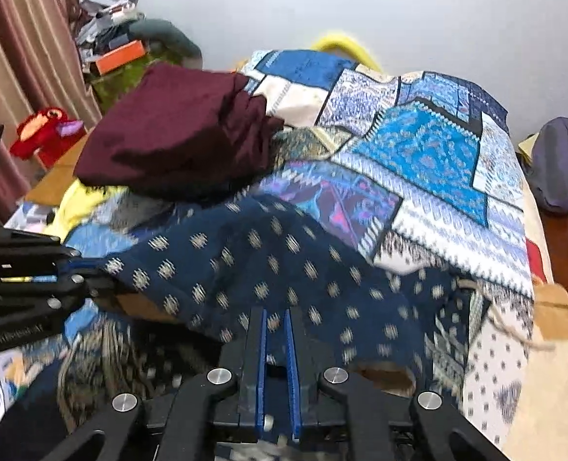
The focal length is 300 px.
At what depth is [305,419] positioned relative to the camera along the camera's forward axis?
0.221 ft

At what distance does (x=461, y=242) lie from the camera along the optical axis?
363mm

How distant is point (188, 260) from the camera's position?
0.192 meters

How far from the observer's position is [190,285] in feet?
0.611

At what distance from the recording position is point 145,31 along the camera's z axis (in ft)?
4.226

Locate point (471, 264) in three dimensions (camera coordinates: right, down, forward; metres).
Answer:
(0.246, 0.042, 0.340)

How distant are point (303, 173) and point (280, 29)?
4.400 ft

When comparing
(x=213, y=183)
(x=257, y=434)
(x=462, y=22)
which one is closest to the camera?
(x=257, y=434)

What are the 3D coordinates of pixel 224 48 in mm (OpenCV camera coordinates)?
(-337, -1087, 1537)

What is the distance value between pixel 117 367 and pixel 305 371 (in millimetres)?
238

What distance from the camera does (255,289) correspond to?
21.8 centimetres

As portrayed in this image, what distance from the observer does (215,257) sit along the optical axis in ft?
0.670

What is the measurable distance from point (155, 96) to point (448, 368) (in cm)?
57.7

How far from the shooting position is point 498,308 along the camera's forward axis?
28.8 centimetres

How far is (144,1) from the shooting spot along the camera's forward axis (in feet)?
4.565

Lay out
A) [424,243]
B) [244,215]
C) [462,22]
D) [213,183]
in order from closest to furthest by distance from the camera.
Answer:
[244,215] → [424,243] → [213,183] → [462,22]

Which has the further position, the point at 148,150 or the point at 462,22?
the point at 462,22

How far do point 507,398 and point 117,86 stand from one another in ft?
6.550

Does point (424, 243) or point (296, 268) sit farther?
point (424, 243)

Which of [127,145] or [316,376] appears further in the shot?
[127,145]

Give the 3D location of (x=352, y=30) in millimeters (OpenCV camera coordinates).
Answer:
(346, -989, 1226)

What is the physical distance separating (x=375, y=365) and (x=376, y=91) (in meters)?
0.672

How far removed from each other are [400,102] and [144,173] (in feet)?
1.854
